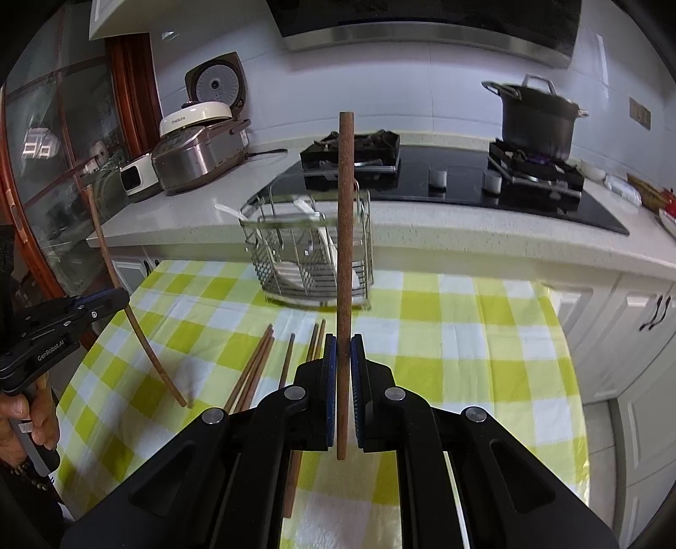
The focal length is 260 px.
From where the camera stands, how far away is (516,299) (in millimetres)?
332

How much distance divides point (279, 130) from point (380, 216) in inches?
28.58

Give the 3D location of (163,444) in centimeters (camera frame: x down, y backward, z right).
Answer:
(19.8, -21.2, -21.2)

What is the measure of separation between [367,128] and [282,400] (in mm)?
900

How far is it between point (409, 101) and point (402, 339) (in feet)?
2.494

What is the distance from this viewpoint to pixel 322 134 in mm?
823

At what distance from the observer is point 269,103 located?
0.771m

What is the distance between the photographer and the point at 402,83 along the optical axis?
64.3 centimetres

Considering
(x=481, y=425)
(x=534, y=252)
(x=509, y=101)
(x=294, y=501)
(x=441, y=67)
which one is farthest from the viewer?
(x=441, y=67)

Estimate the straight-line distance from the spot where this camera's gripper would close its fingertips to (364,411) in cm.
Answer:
5.9

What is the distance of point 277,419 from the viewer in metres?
0.063

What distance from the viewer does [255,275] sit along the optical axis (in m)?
0.448

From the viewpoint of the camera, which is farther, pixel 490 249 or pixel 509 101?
pixel 509 101

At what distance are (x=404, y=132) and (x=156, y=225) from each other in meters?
0.778

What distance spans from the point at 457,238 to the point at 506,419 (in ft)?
0.783

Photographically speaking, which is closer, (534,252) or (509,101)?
(534,252)

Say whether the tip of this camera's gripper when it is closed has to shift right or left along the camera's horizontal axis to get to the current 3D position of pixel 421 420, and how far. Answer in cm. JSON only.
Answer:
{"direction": "right", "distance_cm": 2.1}

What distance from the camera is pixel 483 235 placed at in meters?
0.311

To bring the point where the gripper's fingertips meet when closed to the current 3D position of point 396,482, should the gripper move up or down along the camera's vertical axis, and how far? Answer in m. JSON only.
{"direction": "down", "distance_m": 0.150}

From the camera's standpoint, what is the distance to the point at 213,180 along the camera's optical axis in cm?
68.9

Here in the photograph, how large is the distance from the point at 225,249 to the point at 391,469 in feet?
1.486

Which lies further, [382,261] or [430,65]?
[430,65]

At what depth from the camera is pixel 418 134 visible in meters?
0.732

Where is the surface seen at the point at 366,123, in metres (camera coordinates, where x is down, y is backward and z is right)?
(-0.525, -0.767, 0.089)

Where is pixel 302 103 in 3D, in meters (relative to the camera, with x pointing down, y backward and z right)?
(-0.616, -0.755, -0.130)

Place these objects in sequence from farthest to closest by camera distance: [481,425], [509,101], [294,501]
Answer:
[509,101] > [294,501] > [481,425]

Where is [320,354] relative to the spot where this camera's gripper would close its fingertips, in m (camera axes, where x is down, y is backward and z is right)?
(0.057, -0.183, -0.025)
